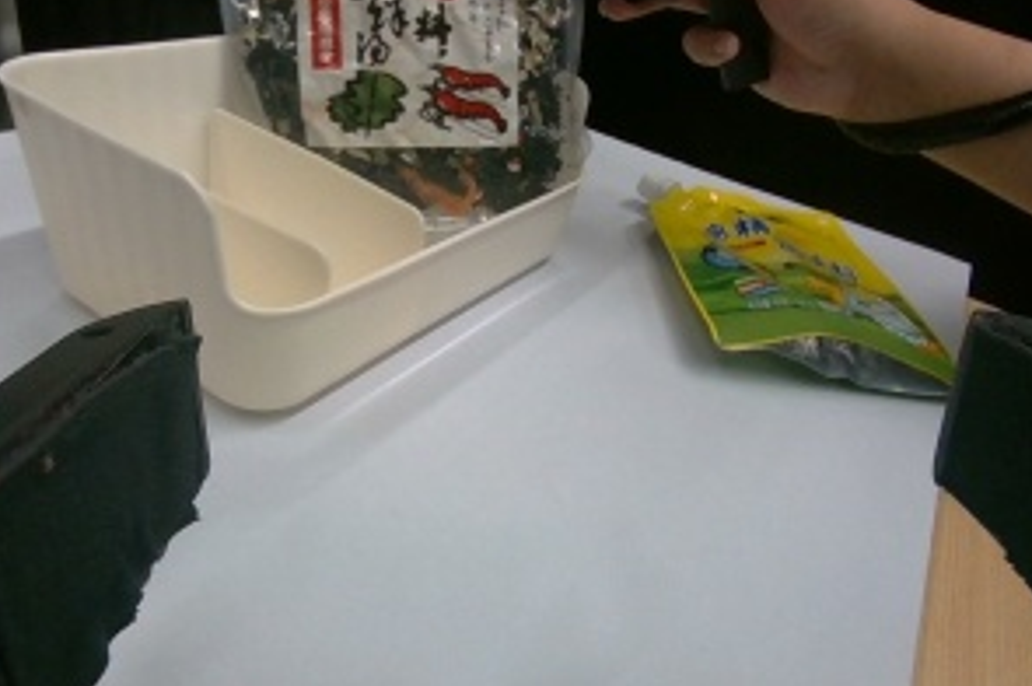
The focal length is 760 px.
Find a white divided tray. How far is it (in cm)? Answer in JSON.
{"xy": [197, 211], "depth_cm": 21.9}
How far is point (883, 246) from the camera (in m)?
0.519
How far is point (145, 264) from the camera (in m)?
0.252
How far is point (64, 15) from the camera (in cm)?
187.0
